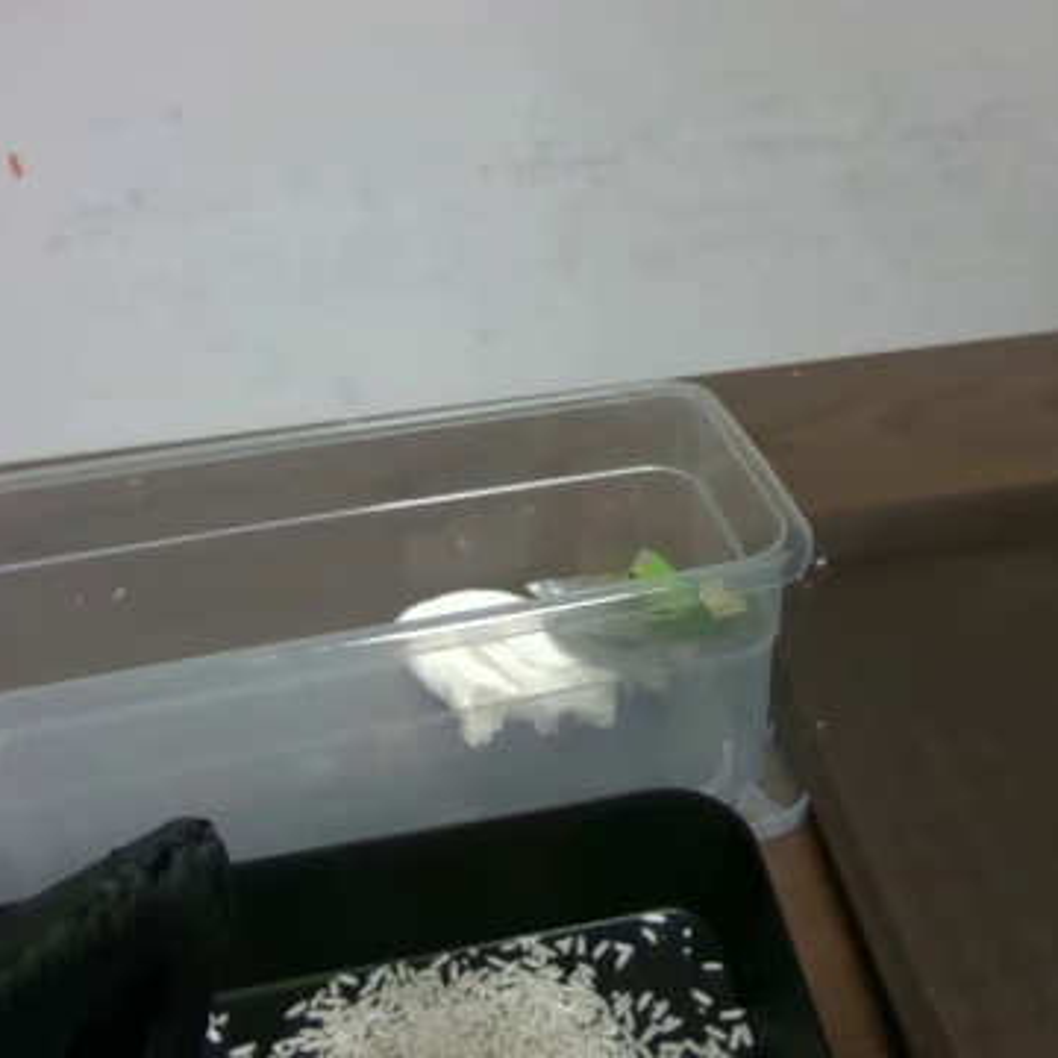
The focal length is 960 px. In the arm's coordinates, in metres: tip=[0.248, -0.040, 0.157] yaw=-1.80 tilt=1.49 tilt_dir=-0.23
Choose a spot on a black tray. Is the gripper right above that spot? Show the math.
Black tray: pixel (480, 853)
Where the gripper would land: below the image
Offset right in the image ≈ -0.051 m
Offset up in the image ≈ 0.114 m
Image right, in the arm's axes = (cos(yaw), sin(yaw)) = (cos(-1.80), sin(-1.80)) = (-0.227, -0.974)
Image up, in the arm's axes = (-sin(yaw), cos(yaw)) = (0.974, -0.227)
Move = offset right × image right + offset up × image up = -0.051 × (-0.227, -0.974) + 0.114 × (0.974, -0.227) = (0.123, 0.024) m
Target = tip + move = (0.248, -0.040) + (0.123, 0.024) = (0.371, -0.016) m
Distance to move = √(0.123² + 0.024²) = 0.125 m
Lined up (within 0.02 m)? 0.125 ≥ 0.02, so no
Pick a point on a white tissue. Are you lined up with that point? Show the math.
White tissue: pixel (506, 674)
Where the gripper would land: below the image
Offset right in the image ≈ -0.042 m
Offset up in the image ≈ 0.138 m
Image right, in the arm's axes = (cos(yaw), sin(yaw)) = (cos(-1.80), sin(-1.80)) = (-0.227, -0.974)
Image up, in the arm's axes = (-sin(yaw), cos(yaw)) = (0.974, -0.227)
Move = offset right × image right + offset up × image up = -0.042 × (-0.227, -0.974) + 0.138 × (0.974, -0.227) = (0.144, 0.010) m
Target = tip + move = (0.248, -0.040) + (0.144, 0.010) = (0.392, -0.030) m
Distance to move = √(0.144² + 0.010²) = 0.144 m
Lined up (within 0.02 m)? 0.144 ≥ 0.02, so no
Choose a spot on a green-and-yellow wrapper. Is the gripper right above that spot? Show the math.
Green-and-yellow wrapper: pixel (677, 589)
Where the gripper would land: below the image
Offset right in the image ≈ 0.004 m
Offset up in the image ≈ 0.147 m
Image right, in the arm's axes = (cos(yaw), sin(yaw)) = (cos(-1.80), sin(-1.80)) = (-0.227, -0.974)
Image up, in the arm's axes = (-sin(yaw), cos(yaw)) = (0.974, -0.227)
Move = offset right × image right + offset up × image up = 0.004 × (-0.227, -0.974) + 0.147 × (0.974, -0.227) = (0.142, -0.037) m
Target = tip + move = (0.248, -0.040) + (0.142, -0.037) = (0.390, -0.077) m
Distance to move = √(0.142² + (-0.037)²) = 0.147 m
Lined up (within 0.02 m)? 0.147 ≥ 0.02, so no
